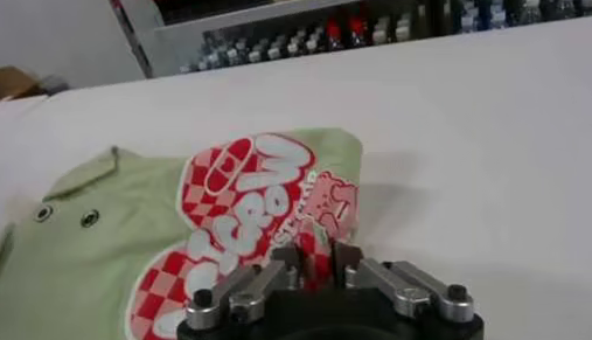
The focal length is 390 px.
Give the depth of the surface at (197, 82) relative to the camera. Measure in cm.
55.9 centimetres
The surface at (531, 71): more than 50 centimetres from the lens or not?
No
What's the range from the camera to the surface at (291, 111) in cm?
41.1 centimetres
